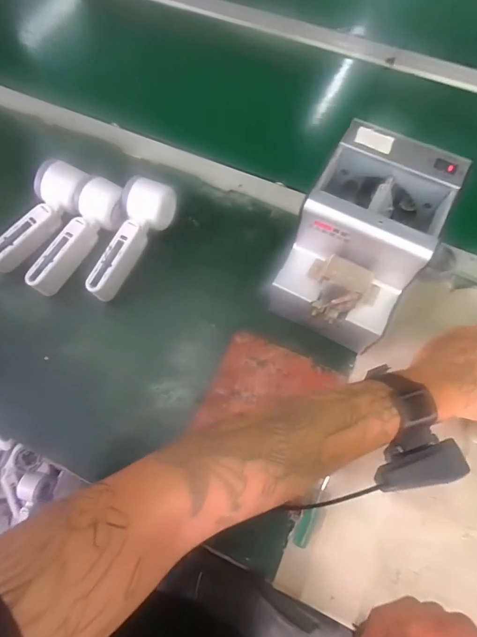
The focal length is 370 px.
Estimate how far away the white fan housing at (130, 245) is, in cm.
46.6
